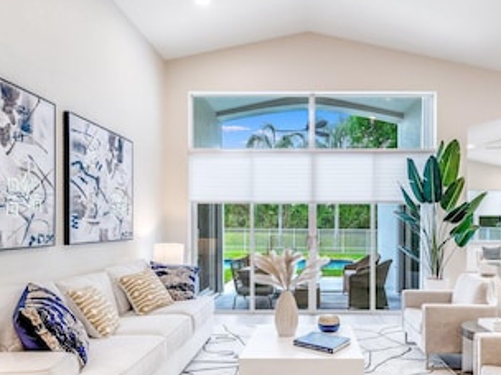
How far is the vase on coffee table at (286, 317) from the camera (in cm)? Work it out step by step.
Edge pixels: (286, 290), (286, 338)
Real size: about 38.1 cm
Size in pixels = 338 - 290 = 48 px
Focal length: about 440 px
Depth = focal length * real size / size in pixels = 440 * 38.1 / 48 = 349.2 cm
